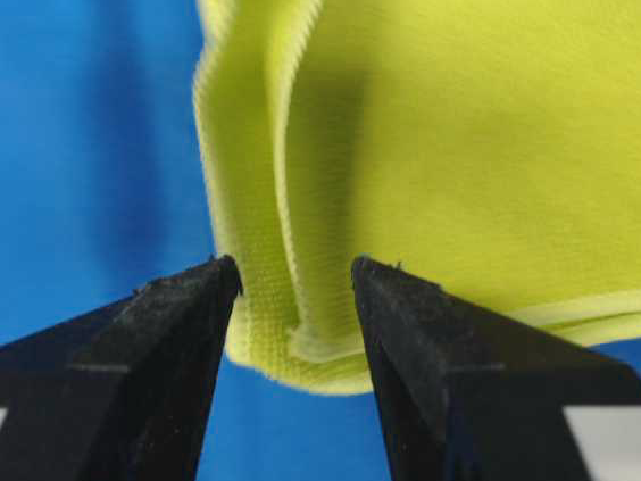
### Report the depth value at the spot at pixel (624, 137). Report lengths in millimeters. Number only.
196

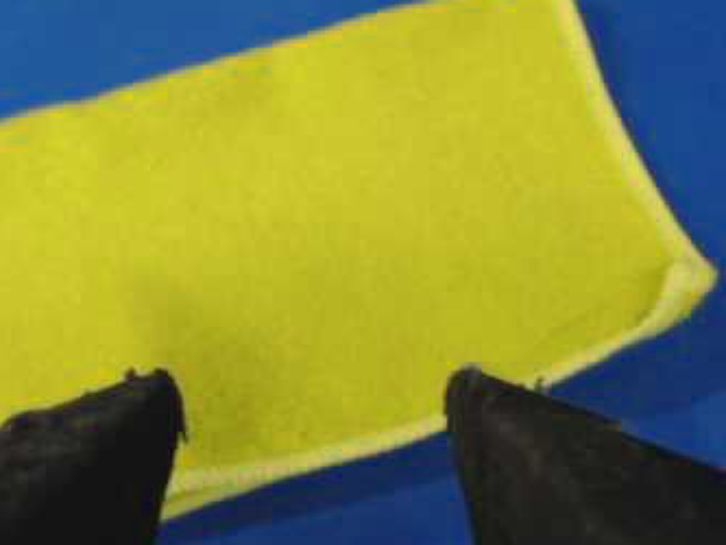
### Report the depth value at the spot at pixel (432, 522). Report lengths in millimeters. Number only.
328

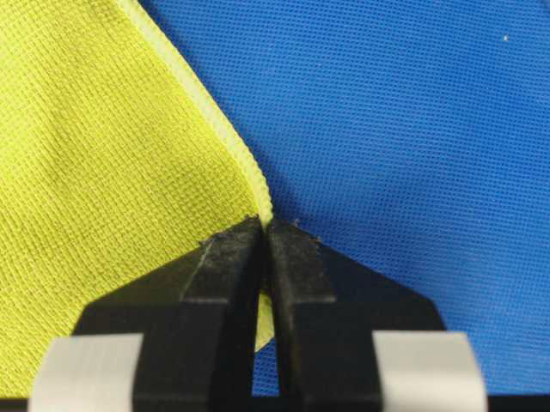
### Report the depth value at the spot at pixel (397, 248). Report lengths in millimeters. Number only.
159

